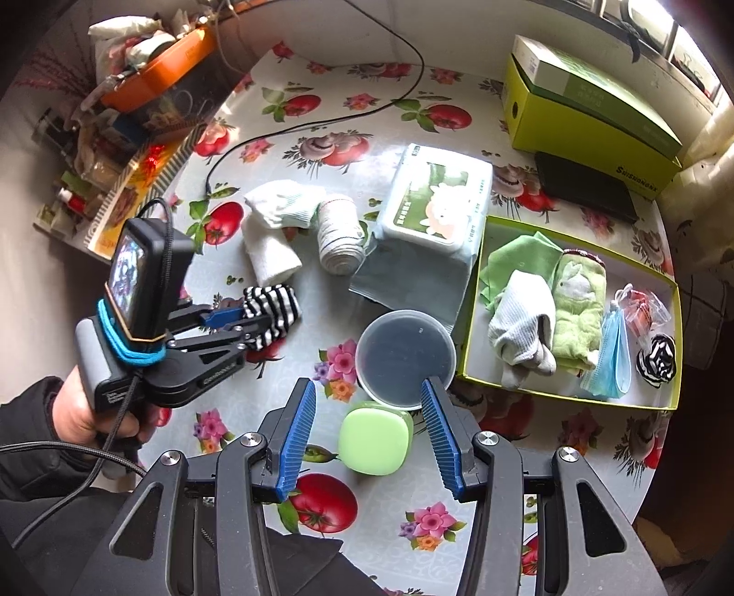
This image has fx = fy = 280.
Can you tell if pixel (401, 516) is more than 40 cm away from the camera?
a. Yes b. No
b
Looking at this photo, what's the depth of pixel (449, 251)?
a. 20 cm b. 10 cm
a
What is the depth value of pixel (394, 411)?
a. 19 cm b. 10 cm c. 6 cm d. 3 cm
a
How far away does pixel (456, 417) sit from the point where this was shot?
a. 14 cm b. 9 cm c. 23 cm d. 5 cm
b
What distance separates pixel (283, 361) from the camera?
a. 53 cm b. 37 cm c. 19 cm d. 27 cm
d
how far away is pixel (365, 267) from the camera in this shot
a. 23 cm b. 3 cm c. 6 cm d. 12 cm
a
